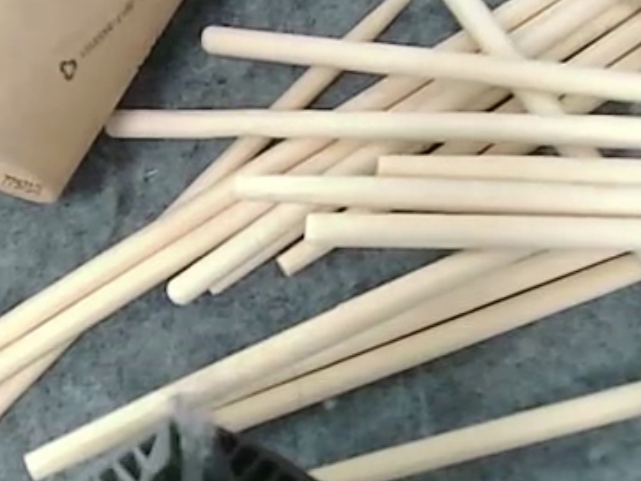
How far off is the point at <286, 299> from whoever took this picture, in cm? Somewhere near 16.3cm.
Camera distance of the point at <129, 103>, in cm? It's about 18.0cm away.
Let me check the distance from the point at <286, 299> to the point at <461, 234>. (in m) I'd say 0.039m.
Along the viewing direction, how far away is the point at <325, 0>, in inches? About 7.4in.
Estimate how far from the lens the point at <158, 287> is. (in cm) It's about 16.4cm away.
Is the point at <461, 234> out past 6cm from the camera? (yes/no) yes
